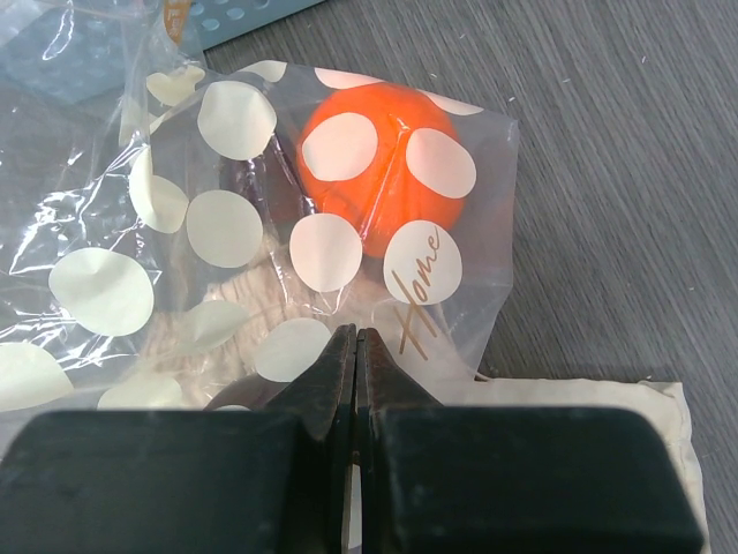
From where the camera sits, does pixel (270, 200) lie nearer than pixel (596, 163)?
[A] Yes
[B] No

A

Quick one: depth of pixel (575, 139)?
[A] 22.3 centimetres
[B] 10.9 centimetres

A

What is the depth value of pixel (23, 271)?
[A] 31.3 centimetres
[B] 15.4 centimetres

B

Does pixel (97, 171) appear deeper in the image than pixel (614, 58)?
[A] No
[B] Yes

A

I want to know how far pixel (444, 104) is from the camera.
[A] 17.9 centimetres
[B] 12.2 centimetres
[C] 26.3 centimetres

A

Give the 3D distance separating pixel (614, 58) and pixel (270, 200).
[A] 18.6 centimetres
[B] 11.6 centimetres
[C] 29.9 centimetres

A

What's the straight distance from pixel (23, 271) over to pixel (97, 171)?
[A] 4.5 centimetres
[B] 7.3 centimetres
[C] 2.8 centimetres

A

